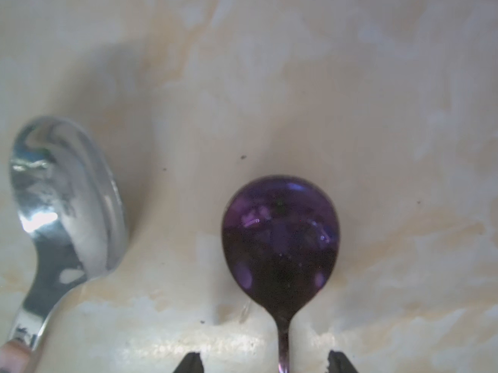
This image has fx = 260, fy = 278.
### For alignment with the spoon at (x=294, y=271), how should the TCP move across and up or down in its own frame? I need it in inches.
0.1 in right; 1.2 in up

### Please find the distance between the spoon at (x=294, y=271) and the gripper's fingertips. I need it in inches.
1.2 in

